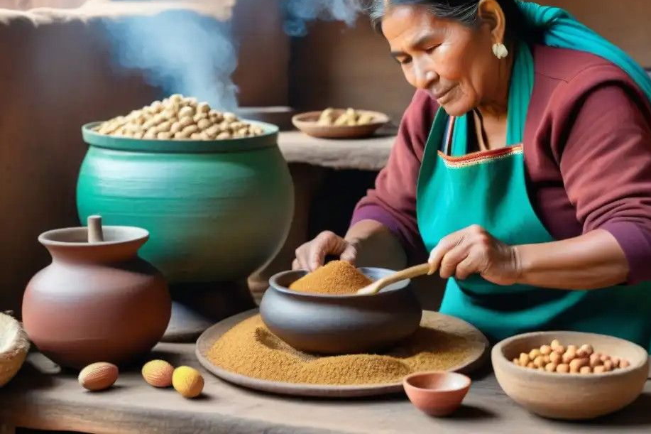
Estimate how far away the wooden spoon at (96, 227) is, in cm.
177.6
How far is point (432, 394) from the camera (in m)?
1.49
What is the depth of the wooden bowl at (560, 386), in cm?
142.2
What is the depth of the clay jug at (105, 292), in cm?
171.1
